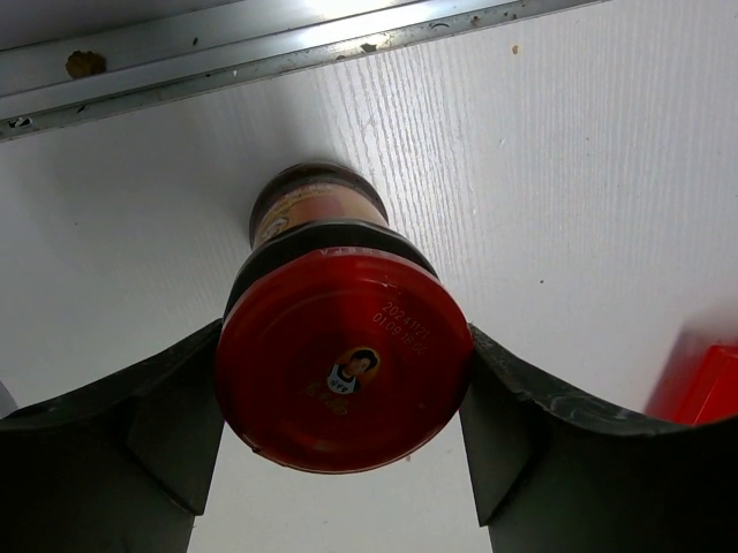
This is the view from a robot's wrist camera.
The red lid located at column 344, row 348 is approximately 6.4cm in width.
